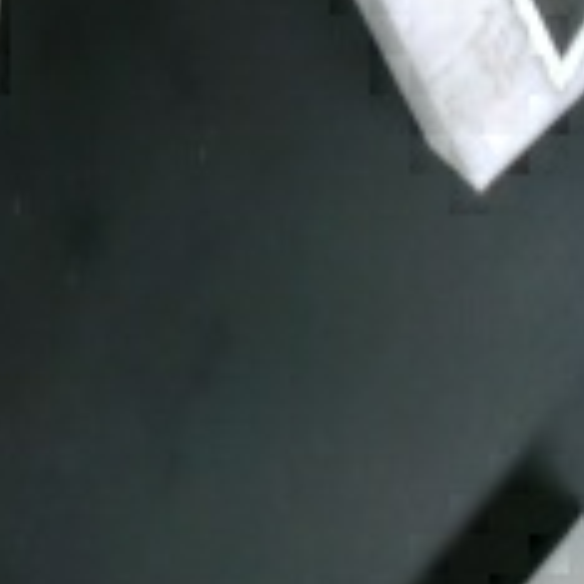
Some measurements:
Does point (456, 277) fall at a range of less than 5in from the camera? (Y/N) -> N
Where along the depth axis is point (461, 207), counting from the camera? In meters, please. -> 0.197m
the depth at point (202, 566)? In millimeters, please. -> 202mm
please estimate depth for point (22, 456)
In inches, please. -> 7.6in
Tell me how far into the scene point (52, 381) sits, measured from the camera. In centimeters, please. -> 19.1cm
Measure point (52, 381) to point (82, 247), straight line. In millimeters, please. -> 21mm
